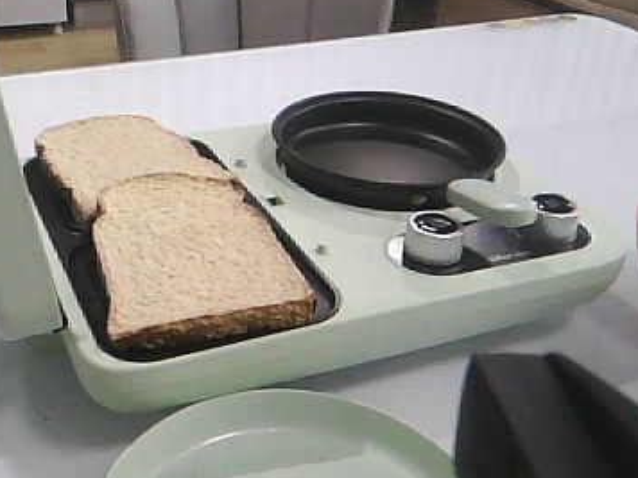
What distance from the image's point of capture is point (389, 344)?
49.5 centimetres

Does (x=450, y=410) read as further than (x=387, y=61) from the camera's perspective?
No

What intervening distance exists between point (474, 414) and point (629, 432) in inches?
0.83

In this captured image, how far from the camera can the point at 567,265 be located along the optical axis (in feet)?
1.754

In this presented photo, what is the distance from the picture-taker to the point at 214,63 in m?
0.965

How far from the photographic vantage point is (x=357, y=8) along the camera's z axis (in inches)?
57.20

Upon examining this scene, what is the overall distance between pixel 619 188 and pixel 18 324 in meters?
0.548

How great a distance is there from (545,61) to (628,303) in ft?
1.634

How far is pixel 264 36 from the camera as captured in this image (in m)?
1.494

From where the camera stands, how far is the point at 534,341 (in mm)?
568

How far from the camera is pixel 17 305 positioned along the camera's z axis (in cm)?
36.9

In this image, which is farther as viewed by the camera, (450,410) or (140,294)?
(450,410)

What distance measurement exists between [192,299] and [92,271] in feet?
0.259

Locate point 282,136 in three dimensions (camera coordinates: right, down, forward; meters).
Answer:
(-0.026, -0.073, 0.624)

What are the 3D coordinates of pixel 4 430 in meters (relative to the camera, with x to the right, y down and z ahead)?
(-0.165, 0.101, 0.454)

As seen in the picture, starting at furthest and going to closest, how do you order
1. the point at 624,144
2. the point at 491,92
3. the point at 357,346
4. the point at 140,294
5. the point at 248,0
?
1. the point at 248,0
2. the point at 491,92
3. the point at 624,144
4. the point at 357,346
5. the point at 140,294

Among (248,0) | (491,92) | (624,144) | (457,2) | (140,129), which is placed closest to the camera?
(140,129)

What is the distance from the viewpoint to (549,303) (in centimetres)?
54.0

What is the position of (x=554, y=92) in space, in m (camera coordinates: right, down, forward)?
(0.246, -0.155, 0.955)

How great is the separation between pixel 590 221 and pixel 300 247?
0.191 meters

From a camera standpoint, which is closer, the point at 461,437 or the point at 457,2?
the point at 461,437

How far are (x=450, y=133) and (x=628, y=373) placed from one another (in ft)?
0.725

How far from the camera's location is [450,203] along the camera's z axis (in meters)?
0.580
